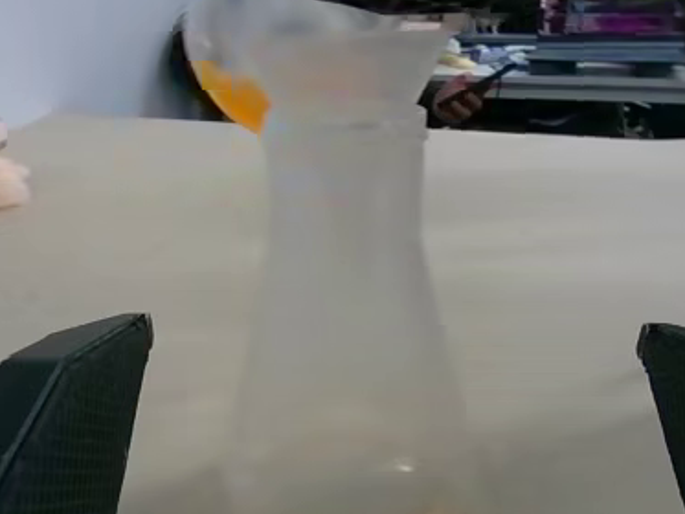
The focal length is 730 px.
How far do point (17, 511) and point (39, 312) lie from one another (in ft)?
1.184

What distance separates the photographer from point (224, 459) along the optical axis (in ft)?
0.842

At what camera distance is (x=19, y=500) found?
0.061m

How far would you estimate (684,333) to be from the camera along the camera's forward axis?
0.092 m

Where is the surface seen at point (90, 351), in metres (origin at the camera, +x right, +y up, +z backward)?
(-0.028, -0.010, -0.080)

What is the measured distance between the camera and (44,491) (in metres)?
0.065

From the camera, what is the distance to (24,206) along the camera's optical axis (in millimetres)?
579

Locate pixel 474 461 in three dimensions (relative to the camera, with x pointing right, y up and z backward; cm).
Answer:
(4.7, -7.3, -25.5)

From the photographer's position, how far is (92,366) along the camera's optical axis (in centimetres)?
7.9

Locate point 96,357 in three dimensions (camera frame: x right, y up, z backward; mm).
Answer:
(-27, -11, -81)

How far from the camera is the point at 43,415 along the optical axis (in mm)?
67

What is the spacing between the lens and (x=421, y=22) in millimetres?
242

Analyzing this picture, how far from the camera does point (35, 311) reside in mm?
398
